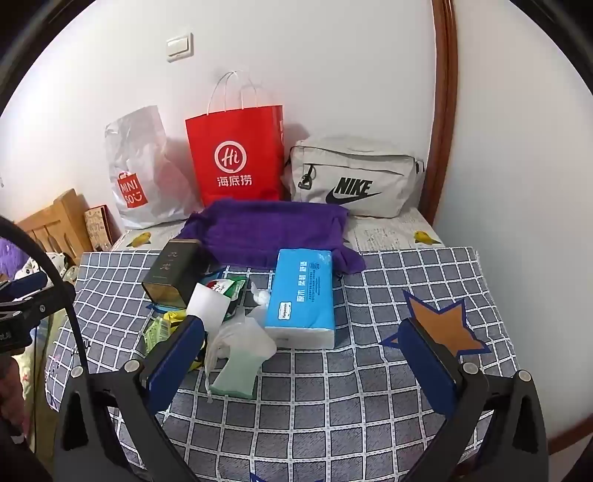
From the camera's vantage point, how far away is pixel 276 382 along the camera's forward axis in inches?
10.29

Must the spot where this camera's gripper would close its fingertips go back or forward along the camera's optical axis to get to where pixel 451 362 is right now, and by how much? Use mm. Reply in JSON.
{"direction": "back", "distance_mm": 66}

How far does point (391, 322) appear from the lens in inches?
12.96

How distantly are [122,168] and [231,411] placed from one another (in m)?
0.581

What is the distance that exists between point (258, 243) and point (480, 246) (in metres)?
0.597

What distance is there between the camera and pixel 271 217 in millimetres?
567

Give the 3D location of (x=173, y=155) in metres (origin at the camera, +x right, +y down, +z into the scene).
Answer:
(-0.422, -0.318, 0.622)

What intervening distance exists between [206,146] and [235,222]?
21.2 centimetres

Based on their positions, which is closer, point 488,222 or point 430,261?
point 430,261

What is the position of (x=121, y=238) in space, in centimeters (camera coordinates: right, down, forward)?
(-53.8, -4.0, 52.8)

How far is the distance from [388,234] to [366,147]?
0.245 meters

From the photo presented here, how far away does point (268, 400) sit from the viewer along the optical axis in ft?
0.791

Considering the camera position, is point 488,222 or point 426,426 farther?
point 488,222

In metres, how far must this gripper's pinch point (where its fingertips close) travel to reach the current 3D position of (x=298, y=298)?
0.173

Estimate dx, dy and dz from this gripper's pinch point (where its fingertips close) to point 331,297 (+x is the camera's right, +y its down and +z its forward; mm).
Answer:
(40, 26, 177)

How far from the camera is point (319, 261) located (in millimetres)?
356

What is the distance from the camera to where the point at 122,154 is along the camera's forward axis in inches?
15.47

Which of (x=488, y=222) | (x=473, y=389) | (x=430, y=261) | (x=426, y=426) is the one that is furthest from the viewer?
(x=488, y=222)

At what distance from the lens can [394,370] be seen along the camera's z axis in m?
0.254

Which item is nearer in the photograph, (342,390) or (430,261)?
(342,390)

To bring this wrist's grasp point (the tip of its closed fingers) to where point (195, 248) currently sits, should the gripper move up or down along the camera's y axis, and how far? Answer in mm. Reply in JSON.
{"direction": "up", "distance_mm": 44}

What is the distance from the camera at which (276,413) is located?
22.7cm

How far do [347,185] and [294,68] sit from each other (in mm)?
379

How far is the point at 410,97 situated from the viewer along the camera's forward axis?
53.2cm

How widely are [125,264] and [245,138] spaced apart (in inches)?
16.33

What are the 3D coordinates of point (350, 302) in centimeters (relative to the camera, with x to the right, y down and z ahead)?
(8.0, 8.2, 36.3)

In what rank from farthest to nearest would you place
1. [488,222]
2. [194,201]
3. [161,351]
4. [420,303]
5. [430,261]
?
[194,201], [488,222], [430,261], [420,303], [161,351]
